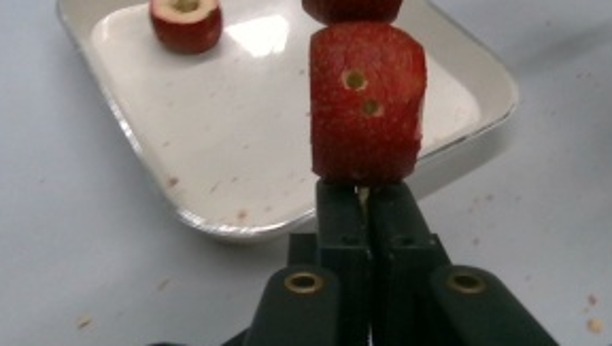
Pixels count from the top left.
Q: What distance is pixel column 66, row 253 from the camera at (cm)?
A: about 13.7 cm
Q: Between pixel column 66, row 253 and pixel column 491, row 39, how far is it (cm)?
A: about 21.9 cm
Q: What depth does the camera see pixel column 60, row 313 at (cm)?
A: about 12.6 cm
